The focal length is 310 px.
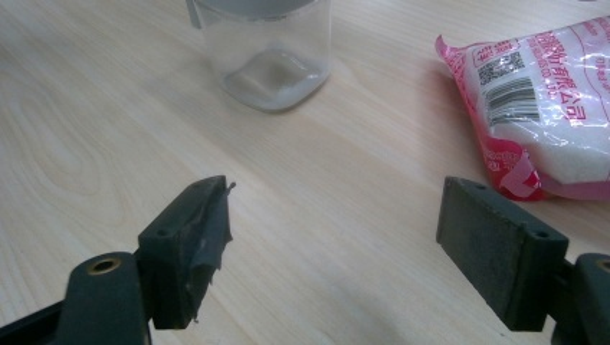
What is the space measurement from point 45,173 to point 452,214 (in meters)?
0.221

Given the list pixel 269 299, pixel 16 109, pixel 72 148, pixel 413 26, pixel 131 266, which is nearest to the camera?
pixel 131 266

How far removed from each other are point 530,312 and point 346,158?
0.426 feet

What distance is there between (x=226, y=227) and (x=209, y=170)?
0.098 metres

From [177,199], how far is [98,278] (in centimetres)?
2.7

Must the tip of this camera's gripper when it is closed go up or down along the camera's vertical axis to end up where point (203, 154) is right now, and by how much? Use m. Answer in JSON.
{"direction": "up", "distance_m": 0.020}

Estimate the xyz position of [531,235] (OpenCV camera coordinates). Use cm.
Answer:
(4.8, 1.3, 6.6)

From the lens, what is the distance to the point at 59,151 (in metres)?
0.197

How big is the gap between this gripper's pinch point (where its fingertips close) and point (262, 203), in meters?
0.069

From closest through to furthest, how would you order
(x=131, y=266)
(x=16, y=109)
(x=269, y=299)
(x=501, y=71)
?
(x=131, y=266), (x=269, y=299), (x=501, y=71), (x=16, y=109)

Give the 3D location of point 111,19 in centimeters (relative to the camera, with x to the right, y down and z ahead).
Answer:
(-18.6, -15.0, 30.0)

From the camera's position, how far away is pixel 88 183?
181 mm

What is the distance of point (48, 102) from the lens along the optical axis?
0.739ft

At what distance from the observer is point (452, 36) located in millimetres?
272

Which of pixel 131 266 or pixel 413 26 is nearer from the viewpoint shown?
pixel 131 266

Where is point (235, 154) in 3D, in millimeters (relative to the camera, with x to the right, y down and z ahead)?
(-42, -12, 193)

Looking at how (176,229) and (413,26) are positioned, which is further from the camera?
(413,26)

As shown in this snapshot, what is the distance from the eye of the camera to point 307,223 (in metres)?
0.165

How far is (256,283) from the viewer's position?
0.147 meters

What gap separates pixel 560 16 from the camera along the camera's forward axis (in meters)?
0.291

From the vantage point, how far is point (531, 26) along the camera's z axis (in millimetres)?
281

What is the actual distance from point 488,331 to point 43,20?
0.430 m

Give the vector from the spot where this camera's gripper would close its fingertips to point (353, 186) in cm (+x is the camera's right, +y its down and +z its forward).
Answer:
(1.9, -0.1, 6.6)

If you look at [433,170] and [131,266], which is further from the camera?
[433,170]

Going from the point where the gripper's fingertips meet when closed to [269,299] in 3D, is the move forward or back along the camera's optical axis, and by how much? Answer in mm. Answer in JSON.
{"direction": "forward", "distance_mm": 30}

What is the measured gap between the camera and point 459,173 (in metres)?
0.182

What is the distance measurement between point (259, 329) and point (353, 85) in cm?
17.3
